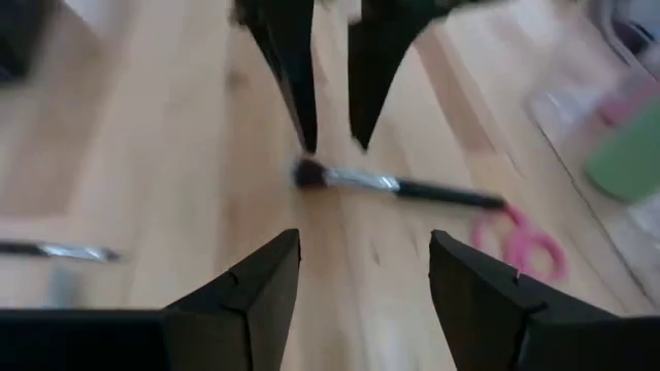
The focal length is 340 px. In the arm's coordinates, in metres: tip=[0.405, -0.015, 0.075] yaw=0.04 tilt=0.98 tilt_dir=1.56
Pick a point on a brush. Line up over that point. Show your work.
Brush: pixel (387, 184)
Spot straight below the gripper: (336, 313)
Offset right in the picture ≈ 0.035 m
Offset up in the picture ≈ 0.086 m
Picture right, in the arm's axes = (cos(yaw), sin(yaw)) = (cos(0.04), sin(0.04)) = (0.999, 0.040)
Picture up, in the arm's axes = (-sin(yaw), cos(yaw)) = (-0.040, 0.999)
Move = offset right · picture right + offset up · picture up = 0.035 · (0.999, 0.040) + 0.086 · (-0.040, 0.999) = (0.032, 0.087) m
Target = tip + move = (0.405, -0.015) + (0.032, 0.087) = (0.437, 0.072) m
Distance to move = √(0.032² + 0.087²) = 0.093 m
Lined up before moving (within 0.02 m)? 0.093 ≥ 0.02, so no
